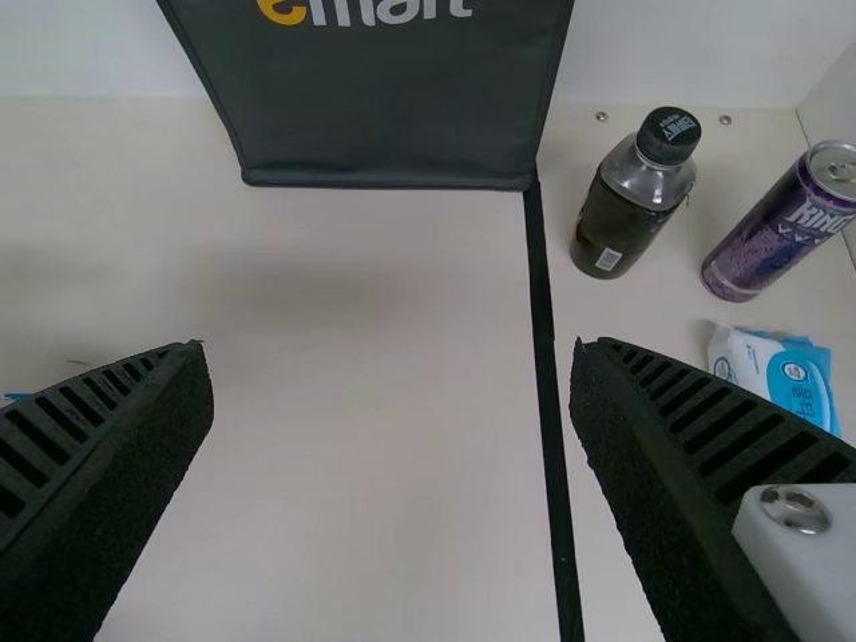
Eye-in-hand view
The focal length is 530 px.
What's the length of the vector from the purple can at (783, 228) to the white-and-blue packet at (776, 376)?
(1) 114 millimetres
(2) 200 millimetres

1

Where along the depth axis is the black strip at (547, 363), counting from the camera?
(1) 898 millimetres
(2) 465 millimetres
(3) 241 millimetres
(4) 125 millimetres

2

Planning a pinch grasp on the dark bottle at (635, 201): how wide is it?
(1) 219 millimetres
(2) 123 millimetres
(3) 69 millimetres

3

